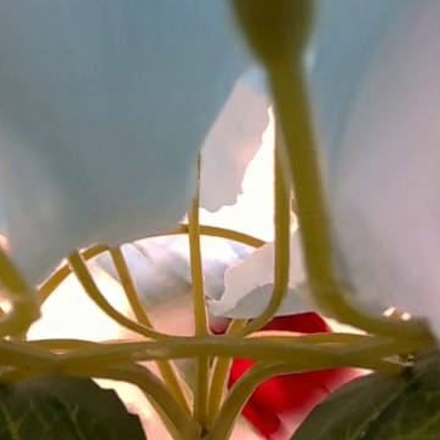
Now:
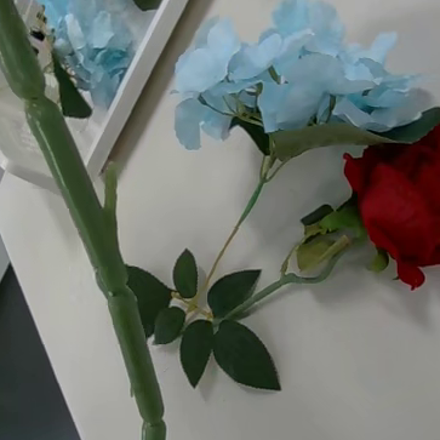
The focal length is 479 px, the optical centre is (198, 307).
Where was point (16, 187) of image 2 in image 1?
out of view
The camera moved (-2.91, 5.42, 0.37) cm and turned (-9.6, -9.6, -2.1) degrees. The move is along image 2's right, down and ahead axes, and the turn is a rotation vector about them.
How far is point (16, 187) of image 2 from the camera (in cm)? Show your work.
Match in image 1: out of view, so can't triangulate
Depth by eye: about 85.2 cm
